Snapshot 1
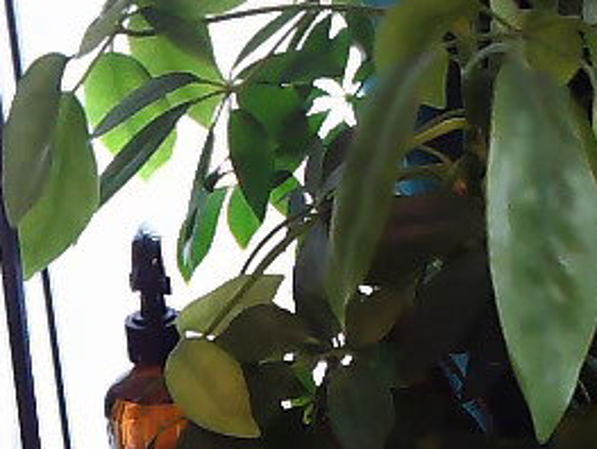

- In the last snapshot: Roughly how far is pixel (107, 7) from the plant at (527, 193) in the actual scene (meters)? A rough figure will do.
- 0.25 meters or so.
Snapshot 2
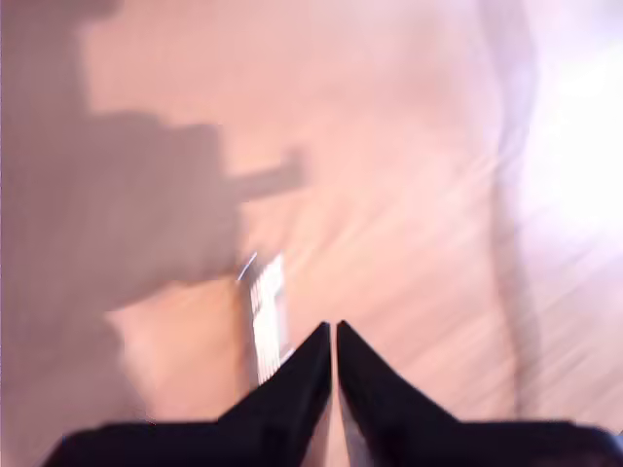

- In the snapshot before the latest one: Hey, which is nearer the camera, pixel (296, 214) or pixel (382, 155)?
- It looks like pixel (382, 155) is nearer.
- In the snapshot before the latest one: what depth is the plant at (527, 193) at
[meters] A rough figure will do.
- That's 0.22 meters.
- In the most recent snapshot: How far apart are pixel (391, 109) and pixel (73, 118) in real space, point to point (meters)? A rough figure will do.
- It's about 0.15 meters.
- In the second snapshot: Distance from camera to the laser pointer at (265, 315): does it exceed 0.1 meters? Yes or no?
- yes
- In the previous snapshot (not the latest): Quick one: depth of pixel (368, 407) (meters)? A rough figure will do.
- About 0.42 meters.
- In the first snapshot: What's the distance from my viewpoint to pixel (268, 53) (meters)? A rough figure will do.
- Depth: 0.49 meters.
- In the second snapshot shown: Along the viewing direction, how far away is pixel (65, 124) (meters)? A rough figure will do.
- Roughly 0.17 meters.
